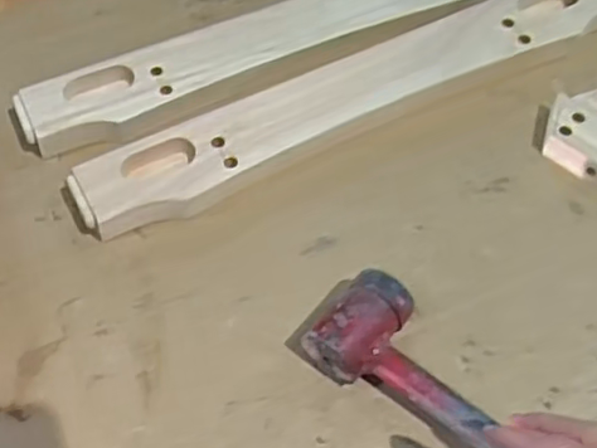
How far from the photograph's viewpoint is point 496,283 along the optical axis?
1.789 ft

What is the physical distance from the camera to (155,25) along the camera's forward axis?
26.93 inches

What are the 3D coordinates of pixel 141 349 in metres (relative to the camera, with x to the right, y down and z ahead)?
(-0.108, 0.086, 0.507)

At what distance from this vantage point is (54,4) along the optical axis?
695 millimetres

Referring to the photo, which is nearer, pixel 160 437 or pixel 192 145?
pixel 160 437

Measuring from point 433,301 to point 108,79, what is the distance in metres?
0.312

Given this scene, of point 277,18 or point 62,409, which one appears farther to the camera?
point 277,18

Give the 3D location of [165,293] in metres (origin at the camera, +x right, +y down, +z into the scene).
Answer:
(-0.095, 0.050, 0.531)

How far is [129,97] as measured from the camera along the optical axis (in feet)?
1.972

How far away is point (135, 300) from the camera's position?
1.730 ft

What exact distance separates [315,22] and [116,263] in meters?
0.257

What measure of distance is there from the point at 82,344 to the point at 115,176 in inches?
5.11

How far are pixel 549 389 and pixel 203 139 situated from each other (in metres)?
0.306

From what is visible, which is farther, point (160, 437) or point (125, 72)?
point (125, 72)

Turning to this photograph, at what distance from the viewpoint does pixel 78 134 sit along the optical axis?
58.8 cm

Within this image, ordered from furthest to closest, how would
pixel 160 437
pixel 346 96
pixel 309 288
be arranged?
pixel 346 96, pixel 309 288, pixel 160 437

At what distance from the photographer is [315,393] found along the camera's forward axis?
49.4 centimetres

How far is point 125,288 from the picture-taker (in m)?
0.532

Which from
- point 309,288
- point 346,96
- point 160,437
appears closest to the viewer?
point 160,437

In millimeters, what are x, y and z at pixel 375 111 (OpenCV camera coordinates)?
(61, -88, 607)

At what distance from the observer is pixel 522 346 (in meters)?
0.516

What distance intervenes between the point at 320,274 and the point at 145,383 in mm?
147

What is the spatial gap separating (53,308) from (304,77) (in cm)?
26.5
